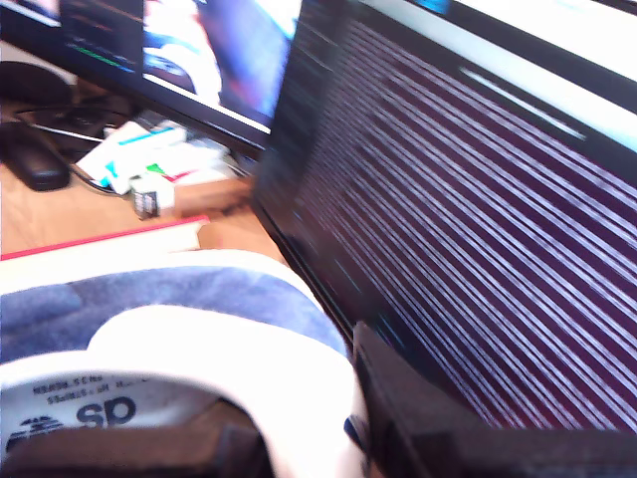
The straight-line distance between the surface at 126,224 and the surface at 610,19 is 62.5 cm.
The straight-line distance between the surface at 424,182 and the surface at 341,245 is 11.9 cm.
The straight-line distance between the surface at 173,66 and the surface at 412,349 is 50.5 cm.
